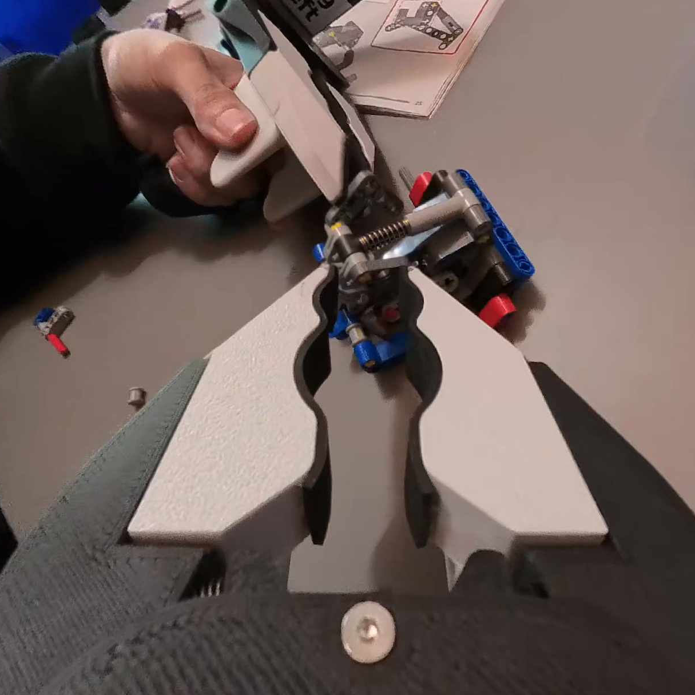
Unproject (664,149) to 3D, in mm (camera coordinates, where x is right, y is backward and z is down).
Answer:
(123, -167, -78)

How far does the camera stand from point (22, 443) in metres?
0.28

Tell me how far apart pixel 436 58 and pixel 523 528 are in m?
0.26

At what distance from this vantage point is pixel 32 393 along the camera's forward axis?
30.2cm

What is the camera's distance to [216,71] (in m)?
0.22

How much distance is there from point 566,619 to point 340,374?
0.15 meters

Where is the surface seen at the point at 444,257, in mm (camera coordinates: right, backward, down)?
(33, -151, -31)

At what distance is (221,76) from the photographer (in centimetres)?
21.5

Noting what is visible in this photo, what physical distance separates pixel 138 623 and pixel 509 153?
212 millimetres

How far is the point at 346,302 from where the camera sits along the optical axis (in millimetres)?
155

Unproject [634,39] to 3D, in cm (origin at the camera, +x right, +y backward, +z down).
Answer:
(13.0, -19.1, -14.0)

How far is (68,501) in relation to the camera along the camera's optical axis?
0.232 ft

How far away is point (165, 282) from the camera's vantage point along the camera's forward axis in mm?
283

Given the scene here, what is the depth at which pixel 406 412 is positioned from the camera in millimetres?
179

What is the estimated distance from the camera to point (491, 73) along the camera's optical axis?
0.734 feet
